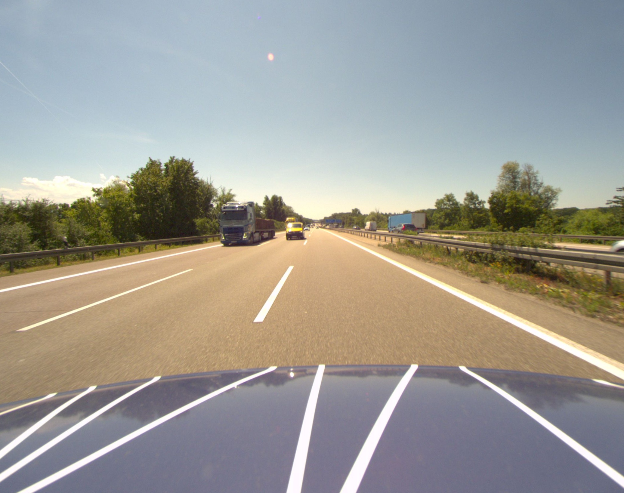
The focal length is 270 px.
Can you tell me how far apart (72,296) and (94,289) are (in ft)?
2.66

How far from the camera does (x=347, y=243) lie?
74.8 ft

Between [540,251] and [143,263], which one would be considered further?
[143,263]

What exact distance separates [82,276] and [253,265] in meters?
6.32

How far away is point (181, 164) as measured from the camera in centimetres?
2976

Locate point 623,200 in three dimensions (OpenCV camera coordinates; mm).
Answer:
(33170, -4878, 27605)

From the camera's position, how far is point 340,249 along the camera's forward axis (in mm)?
18258

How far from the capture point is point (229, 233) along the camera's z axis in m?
23.4

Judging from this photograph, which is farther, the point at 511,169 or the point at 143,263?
the point at 511,169

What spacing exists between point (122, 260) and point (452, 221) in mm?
64053

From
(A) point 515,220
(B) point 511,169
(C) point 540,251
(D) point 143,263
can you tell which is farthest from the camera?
(B) point 511,169

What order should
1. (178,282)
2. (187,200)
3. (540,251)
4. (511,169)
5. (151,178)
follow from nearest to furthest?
(540,251), (178,282), (151,178), (187,200), (511,169)

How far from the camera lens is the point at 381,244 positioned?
20787mm

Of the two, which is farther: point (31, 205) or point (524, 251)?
point (31, 205)

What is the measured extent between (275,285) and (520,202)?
4273 cm

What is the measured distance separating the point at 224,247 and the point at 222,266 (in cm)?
1108

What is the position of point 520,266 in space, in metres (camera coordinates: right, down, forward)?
(5.72, 0.53, 7.32)

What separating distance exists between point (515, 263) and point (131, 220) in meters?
28.4

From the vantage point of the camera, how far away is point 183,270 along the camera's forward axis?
11.2 meters

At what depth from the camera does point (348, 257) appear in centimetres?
1372

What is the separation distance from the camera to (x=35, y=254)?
14.7 meters

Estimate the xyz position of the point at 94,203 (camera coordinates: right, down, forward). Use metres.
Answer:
(-18.29, -3.67, 23.63)

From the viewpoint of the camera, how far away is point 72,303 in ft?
22.5
